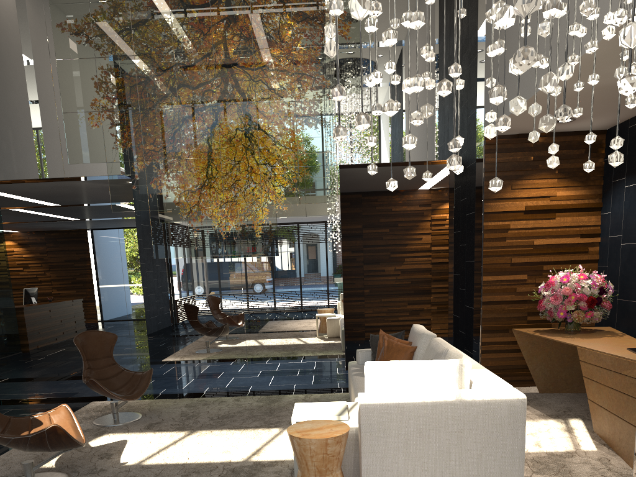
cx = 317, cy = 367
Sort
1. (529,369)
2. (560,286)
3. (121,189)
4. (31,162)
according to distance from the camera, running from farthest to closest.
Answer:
1. (31,162)
2. (121,189)
3. (529,369)
4. (560,286)

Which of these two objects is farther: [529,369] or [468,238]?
[468,238]

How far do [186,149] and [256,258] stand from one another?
1.68 m

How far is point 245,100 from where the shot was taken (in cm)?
615

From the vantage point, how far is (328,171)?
6282mm

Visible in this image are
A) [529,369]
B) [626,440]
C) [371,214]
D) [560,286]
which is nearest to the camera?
[626,440]

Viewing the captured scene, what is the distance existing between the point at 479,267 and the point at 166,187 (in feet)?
12.4

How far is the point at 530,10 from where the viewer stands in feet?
3.11

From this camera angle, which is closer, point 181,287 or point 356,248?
point 181,287

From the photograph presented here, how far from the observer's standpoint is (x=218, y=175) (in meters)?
6.32

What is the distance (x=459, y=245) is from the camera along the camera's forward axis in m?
6.98

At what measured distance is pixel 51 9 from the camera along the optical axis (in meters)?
6.01

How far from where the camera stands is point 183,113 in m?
6.19

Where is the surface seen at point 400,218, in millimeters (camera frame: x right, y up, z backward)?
(1561, 2802, -10080)

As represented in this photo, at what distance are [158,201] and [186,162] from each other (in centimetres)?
56

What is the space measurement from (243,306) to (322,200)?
196 cm

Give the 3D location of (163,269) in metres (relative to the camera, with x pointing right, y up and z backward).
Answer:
(-2.16, 1.35, -7.45)

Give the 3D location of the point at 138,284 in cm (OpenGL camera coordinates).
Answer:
(-555, 257, -1658)

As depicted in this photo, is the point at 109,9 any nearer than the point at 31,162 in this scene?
Yes

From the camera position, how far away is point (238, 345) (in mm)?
7638

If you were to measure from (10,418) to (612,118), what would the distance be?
6.01m

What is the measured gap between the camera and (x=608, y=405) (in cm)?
426

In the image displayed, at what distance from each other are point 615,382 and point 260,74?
16.2ft
